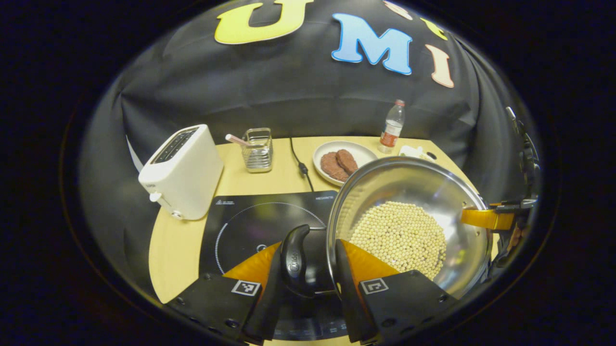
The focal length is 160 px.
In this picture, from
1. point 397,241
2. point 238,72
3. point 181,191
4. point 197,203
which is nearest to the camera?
point 397,241

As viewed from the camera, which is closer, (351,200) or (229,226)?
(351,200)

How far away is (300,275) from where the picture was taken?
0.330 ft

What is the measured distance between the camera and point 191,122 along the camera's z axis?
17.51 inches

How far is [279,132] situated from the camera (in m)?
0.578

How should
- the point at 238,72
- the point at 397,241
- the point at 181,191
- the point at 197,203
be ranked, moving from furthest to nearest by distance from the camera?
the point at 238,72 → the point at 197,203 → the point at 181,191 → the point at 397,241

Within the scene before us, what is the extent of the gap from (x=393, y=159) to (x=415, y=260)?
182mm

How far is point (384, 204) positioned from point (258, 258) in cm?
21.2

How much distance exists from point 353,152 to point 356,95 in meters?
0.254

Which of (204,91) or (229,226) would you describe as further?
(204,91)

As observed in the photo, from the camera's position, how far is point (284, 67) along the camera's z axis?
384mm

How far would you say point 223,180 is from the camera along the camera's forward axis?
1.378 ft

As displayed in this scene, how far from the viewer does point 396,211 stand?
0.222 meters

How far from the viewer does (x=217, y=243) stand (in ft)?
0.739

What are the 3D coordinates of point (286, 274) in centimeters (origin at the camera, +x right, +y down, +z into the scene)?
(-1.7, 9.0, 9.7)

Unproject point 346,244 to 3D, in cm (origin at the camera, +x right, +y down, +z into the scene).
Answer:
(3.7, 7.6, 13.0)

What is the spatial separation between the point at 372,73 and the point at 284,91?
342mm

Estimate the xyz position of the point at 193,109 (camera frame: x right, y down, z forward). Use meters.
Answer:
(-0.428, -0.277, 0.408)

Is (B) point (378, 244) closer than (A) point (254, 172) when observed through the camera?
Yes

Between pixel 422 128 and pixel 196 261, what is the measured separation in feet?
3.446

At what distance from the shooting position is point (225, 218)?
269 millimetres

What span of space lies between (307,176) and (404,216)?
265 millimetres

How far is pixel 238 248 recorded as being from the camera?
224 millimetres
